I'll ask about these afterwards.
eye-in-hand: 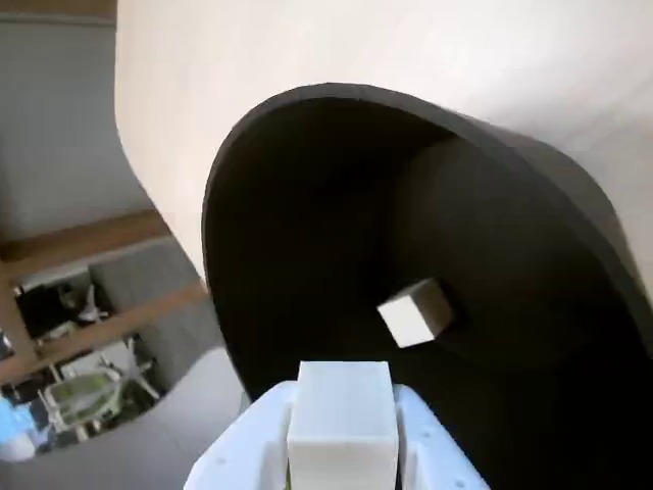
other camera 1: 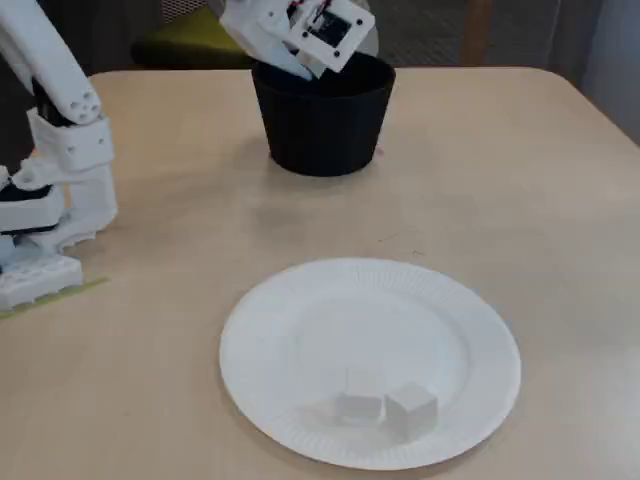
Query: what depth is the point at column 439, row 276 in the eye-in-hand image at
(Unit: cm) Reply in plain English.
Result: 18.1 cm or so.
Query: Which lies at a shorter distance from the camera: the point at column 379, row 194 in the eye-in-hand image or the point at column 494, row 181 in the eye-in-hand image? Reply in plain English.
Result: The point at column 494, row 181 in the eye-in-hand image is nearer.
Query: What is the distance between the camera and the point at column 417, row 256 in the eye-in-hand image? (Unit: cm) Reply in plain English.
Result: 18.6 cm, roughly.
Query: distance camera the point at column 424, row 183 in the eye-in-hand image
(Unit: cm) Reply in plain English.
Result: Depth: 17.2 cm.
